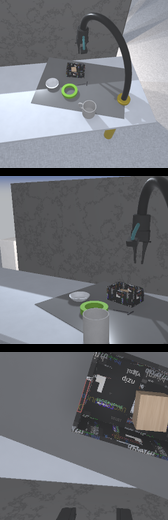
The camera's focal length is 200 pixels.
Measured from the camera, the farther of the spot at pixel column 37, row 503 and the bin seen at column 119, row 403 is the spot at pixel column 37, row 503.
Seen from the camera, the spot at pixel column 153, row 401 lies further off than the spot at pixel column 140, row 361 by about 33 millimeters.
The distance from the camera to the spot at pixel column 42, row 398 is 267 millimeters.
The block seen at column 151, row 411 sits 218 millimeters from the camera.
